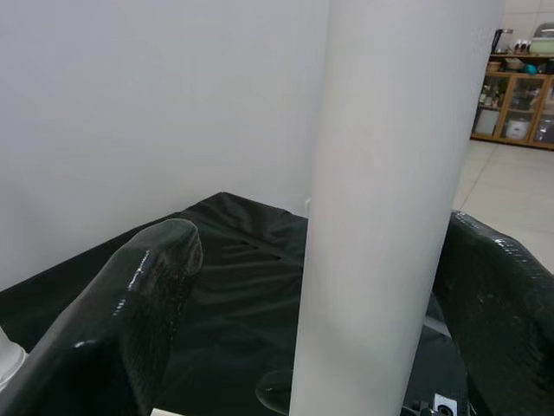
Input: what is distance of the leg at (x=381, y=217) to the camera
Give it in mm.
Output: 71 millimetres
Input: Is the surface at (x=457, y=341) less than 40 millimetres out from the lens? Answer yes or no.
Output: no
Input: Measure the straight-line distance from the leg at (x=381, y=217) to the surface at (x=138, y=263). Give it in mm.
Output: 49 millimetres
